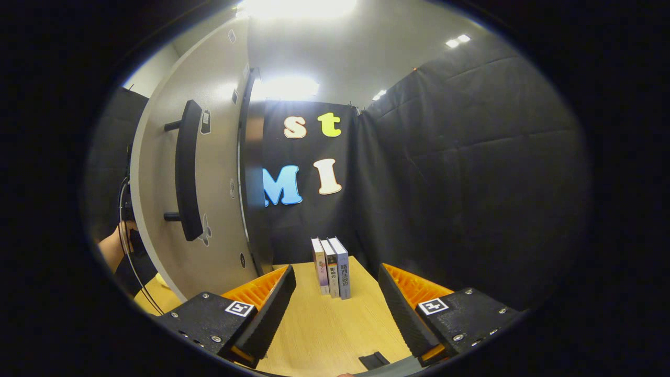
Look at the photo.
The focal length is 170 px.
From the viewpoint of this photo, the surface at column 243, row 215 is 39.6 cm away.
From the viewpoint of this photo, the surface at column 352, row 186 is 123.4 cm away.
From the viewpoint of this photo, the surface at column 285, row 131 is 116.3 cm away.
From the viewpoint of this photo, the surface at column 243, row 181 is 38.9 cm away.
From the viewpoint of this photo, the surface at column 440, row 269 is 61.7 cm away.
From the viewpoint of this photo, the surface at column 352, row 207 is 120.5 cm away.
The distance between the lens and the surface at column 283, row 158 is 112.8 cm.
